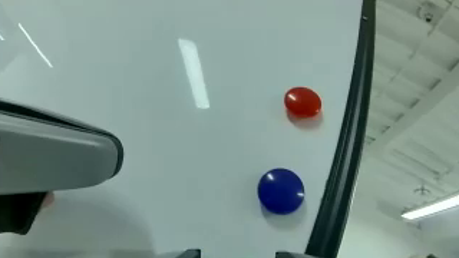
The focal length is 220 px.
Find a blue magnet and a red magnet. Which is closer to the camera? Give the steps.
Blue magnet: pixel (283, 191), depth ≈ 13.4 cm
Red magnet: pixel (301, 105), depth ≈ 15.4 cm
Depths: 13.4 < 15.4
Closer to the camera: blue magnet
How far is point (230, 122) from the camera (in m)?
0.149
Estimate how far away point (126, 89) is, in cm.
15.6
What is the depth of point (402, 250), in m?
2.476
